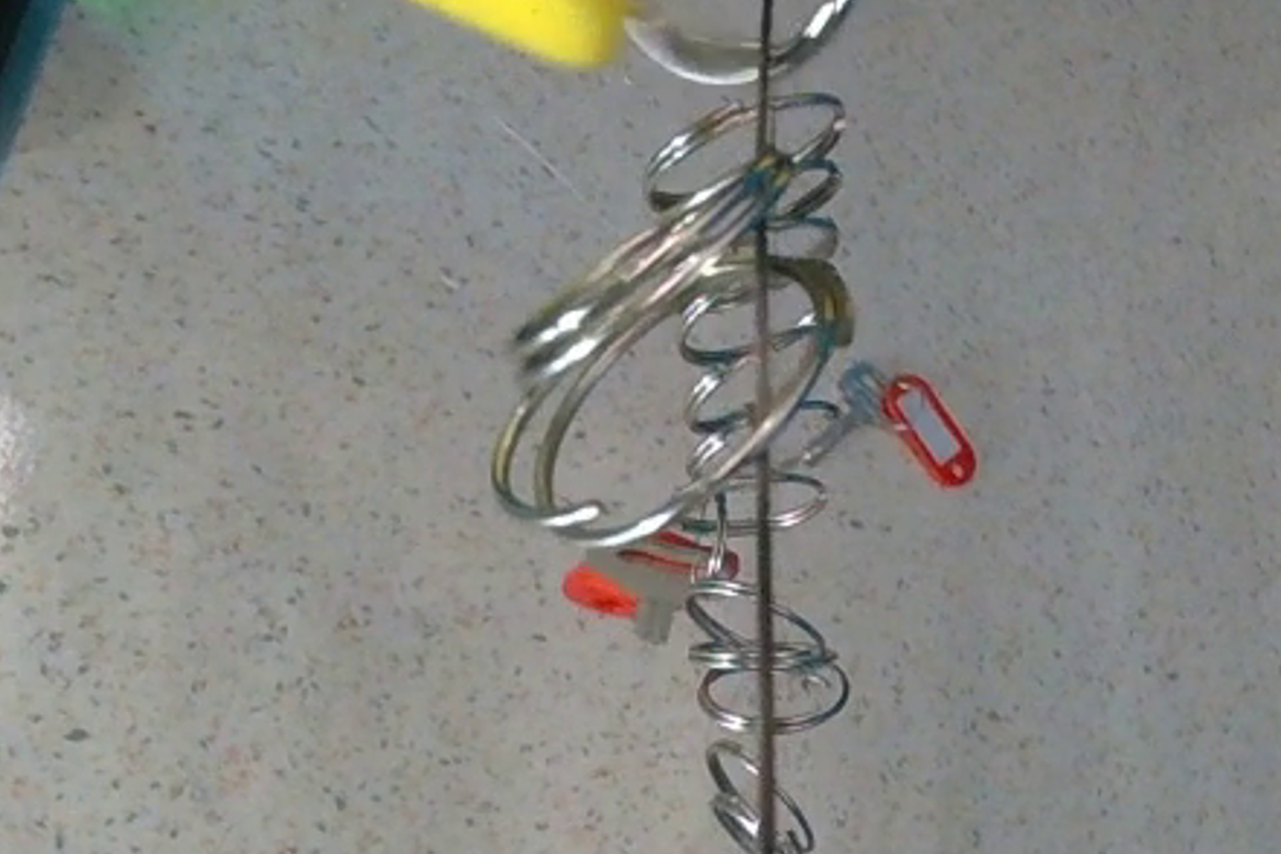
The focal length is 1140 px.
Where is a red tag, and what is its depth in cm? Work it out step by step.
Position in the image: (925, 425)
Endpoints: (893, 382), (966, 480)
Apparent size = √((966 − 893)² + (480 − 382)²) = 122 px
True size ≈ 4.7 cm
Distance from the camera = focal length × true size / apparent size = 1140 × 4.7 / 122 = 43.9 cm
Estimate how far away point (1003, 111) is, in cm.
51.4
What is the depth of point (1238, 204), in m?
0.549
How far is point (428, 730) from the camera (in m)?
0.343
